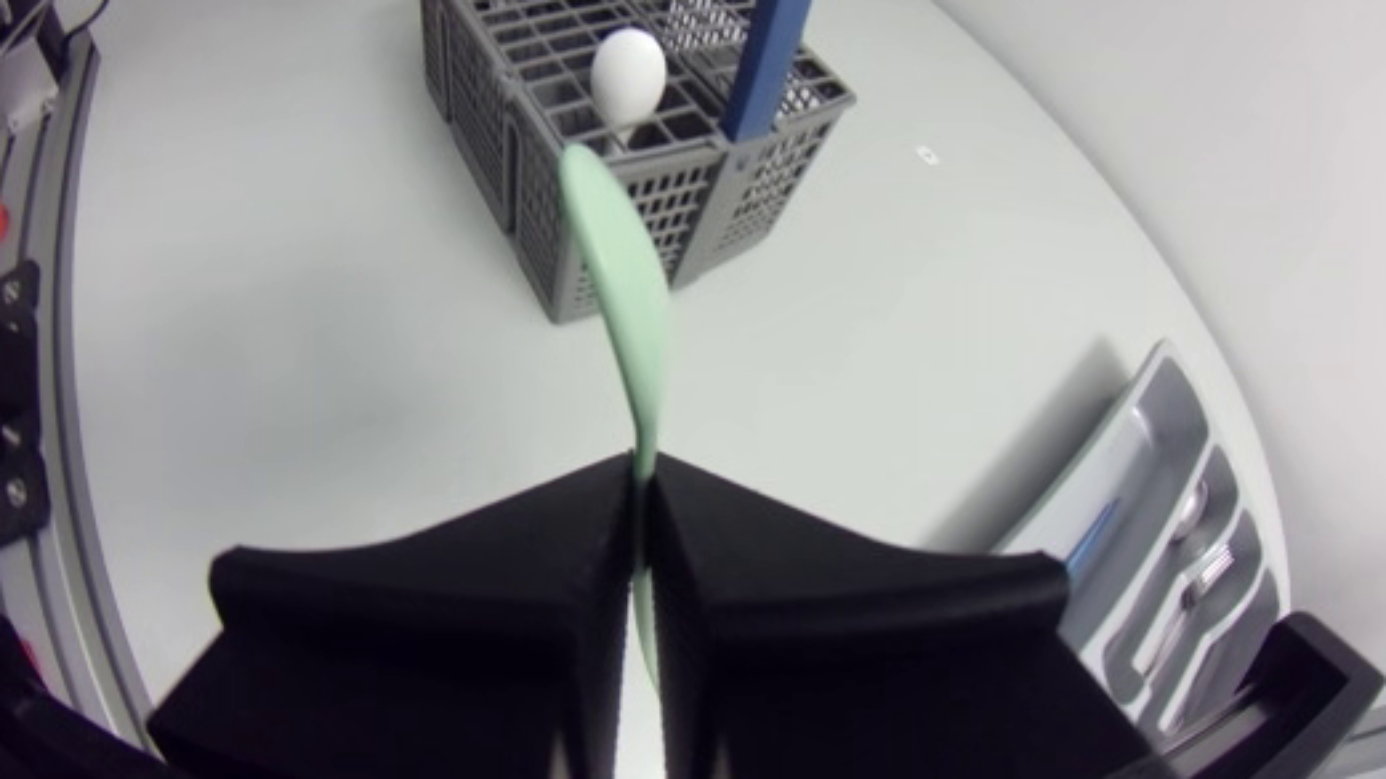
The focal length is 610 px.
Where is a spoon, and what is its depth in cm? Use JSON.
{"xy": [629, 67], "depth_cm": 20.1}
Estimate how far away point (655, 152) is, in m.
0.211
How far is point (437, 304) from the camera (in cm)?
29.9
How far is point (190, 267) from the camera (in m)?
0.276
